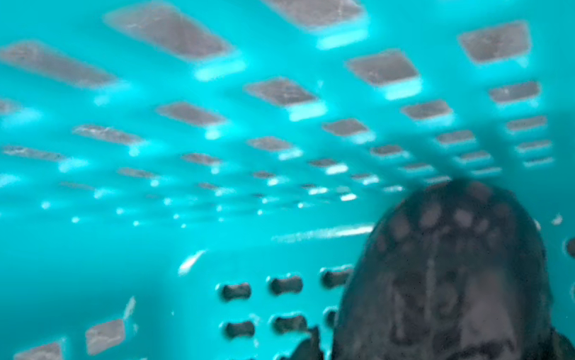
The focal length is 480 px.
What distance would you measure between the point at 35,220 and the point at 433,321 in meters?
0.077

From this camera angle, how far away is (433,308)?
0.077 m

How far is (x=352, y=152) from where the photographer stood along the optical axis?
71 mm

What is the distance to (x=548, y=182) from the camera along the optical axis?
0.093 meters

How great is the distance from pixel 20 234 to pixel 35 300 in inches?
0.70

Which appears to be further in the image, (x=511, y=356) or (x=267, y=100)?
(x=511, y=356)

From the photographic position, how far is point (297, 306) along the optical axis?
0.438 ft

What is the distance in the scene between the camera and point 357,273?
0.293 feet

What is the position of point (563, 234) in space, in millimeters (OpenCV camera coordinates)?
(60, 12, 97)

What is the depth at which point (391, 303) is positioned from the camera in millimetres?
81

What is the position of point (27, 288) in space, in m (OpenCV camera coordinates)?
(-0.050, 0.019, 0.123)

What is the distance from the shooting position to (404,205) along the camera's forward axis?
88 mm

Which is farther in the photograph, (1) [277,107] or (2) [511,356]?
(2) [511,356]

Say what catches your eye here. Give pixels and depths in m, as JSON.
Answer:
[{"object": "dark eggplant", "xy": [442, 272], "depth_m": 0.078}]

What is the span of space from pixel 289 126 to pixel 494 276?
44 millimetres

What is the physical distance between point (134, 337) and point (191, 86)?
0.111 meters

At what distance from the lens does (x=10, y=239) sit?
0.114m
